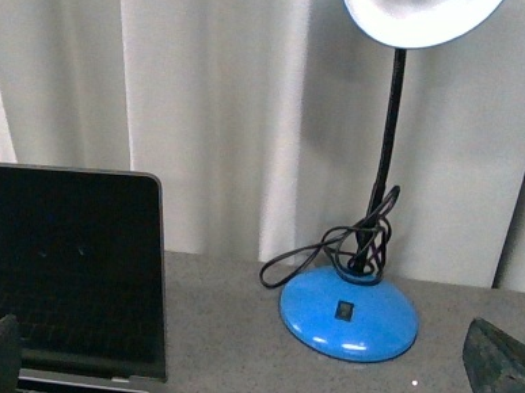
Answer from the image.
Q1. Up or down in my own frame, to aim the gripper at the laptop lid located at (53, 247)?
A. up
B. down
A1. B

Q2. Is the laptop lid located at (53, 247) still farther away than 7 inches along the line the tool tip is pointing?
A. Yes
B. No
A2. A

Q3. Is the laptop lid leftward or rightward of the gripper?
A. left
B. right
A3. A

